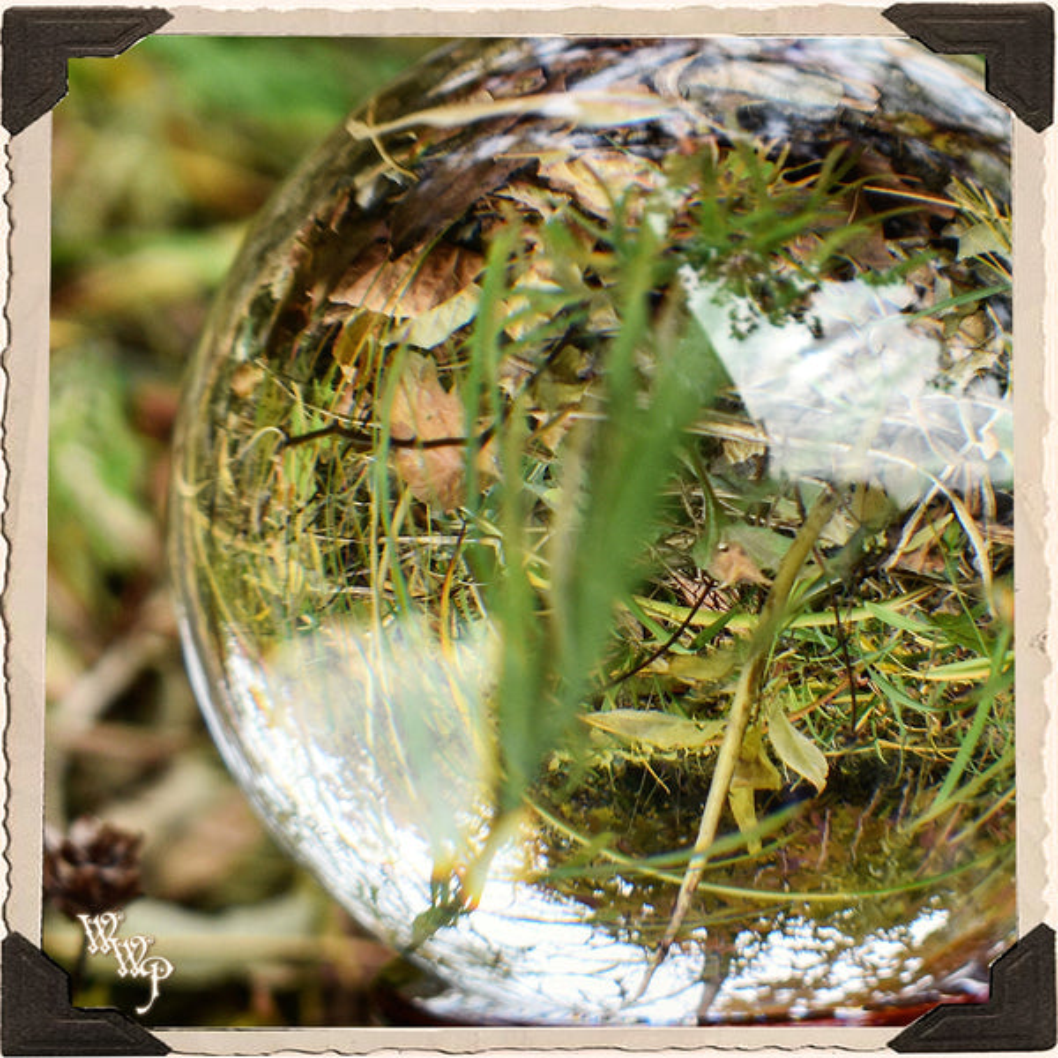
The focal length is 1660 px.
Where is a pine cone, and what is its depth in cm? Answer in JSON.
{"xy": [92, 868], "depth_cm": 21.2}
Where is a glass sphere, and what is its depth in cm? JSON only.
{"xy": [630, 531], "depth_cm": 17.0}
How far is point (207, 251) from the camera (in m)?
0.241
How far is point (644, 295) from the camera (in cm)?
17.0
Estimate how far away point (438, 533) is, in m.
0.175
